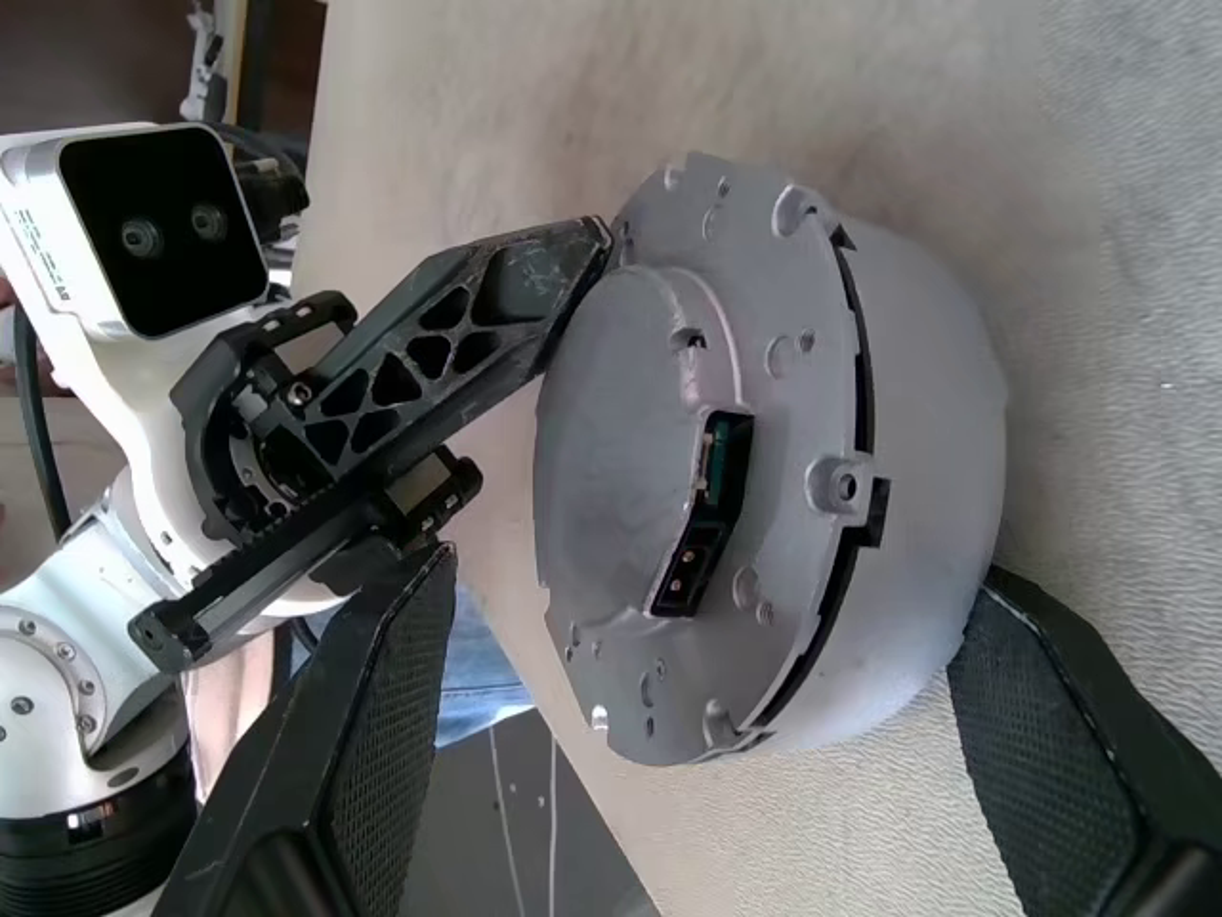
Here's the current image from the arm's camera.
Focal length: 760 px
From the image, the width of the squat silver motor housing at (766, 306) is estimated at 2.7 in.
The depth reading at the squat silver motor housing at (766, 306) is 3.5 in.
